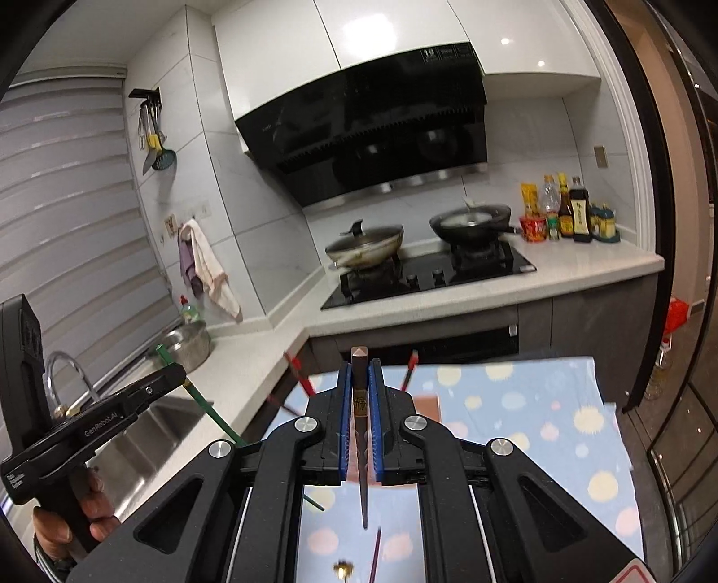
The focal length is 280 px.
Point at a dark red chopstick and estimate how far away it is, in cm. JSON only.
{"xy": [412, 363], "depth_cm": 34.2}
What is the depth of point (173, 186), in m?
0.81
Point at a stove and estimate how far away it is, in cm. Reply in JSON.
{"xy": [457, 266], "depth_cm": 97.8}
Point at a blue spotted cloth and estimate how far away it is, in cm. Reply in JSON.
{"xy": [547, 406], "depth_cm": 39.9}
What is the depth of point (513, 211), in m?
1.13
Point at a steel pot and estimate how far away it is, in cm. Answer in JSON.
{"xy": [360, 250], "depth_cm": 97.1}
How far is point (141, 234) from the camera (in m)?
0.89
